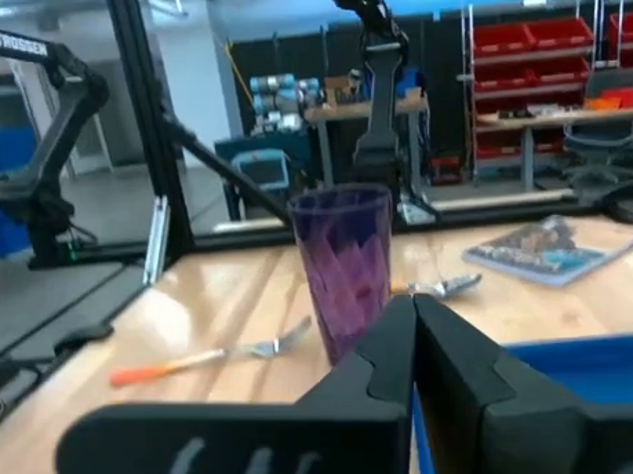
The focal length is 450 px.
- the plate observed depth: not visible
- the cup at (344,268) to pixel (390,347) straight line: 0.29 m
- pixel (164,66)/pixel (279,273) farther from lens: pixel (164,66)
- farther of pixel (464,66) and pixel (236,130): pixel (236,130)
